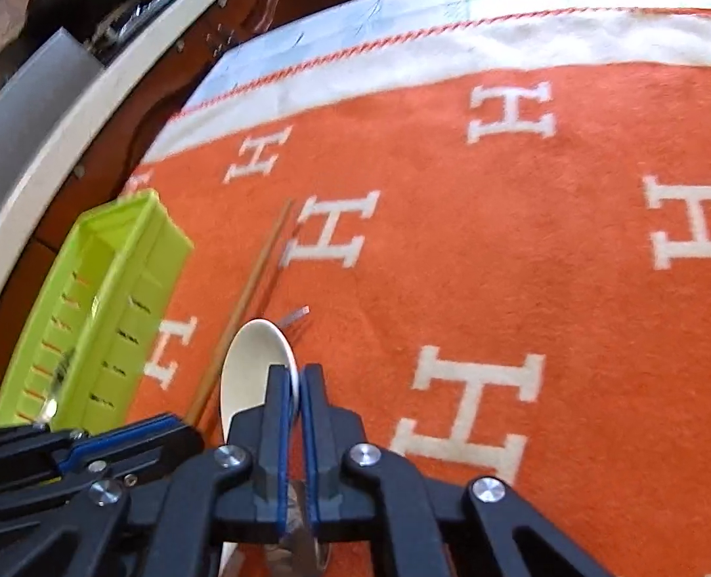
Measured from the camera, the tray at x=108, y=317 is 19.0 cm away.
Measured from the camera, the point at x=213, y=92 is 39.3 cm away.
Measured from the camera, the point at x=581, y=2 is 20.4 cm away.
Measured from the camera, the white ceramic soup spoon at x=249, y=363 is 15.1 cm away.
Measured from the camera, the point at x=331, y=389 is 15.7 cm away.
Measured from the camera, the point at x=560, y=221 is 14.7 cm away.
